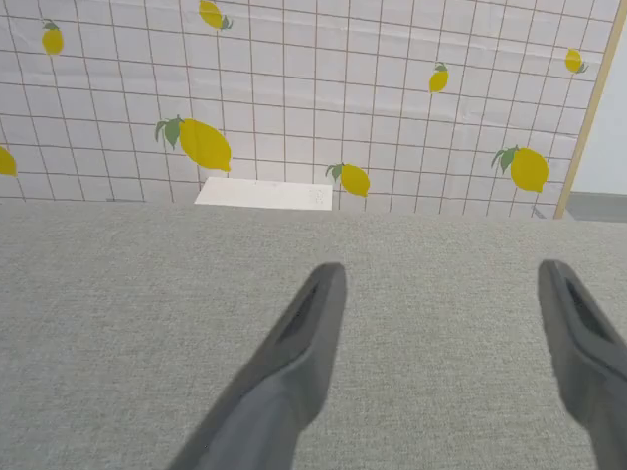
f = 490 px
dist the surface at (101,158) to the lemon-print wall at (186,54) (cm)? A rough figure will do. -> About 25 centimeters, straight-line.
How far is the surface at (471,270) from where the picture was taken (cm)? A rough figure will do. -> 32 centimeters or so.
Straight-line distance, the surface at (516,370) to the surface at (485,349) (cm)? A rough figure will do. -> Estimated: 2 centimeters.
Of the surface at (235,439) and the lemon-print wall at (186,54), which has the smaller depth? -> Going with the surface at (235,439).
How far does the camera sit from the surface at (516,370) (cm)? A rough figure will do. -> About 24 centimeters.
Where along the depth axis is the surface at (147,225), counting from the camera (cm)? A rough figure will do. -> That's 38 centimeters.
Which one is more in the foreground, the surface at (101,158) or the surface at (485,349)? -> The surface at (485,349) is closest.
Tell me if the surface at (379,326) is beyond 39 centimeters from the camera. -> no
